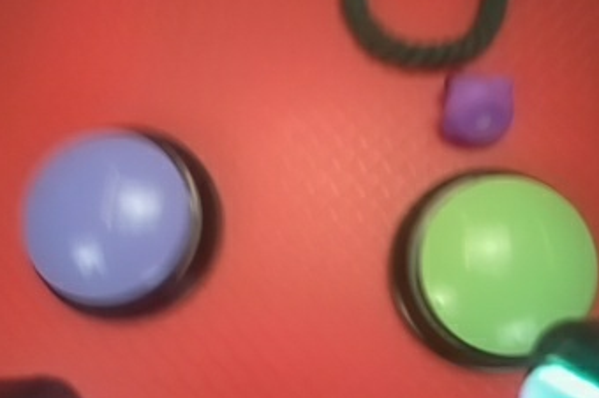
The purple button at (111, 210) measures 0.072 metres across.
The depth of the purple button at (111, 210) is 0.236 metres.
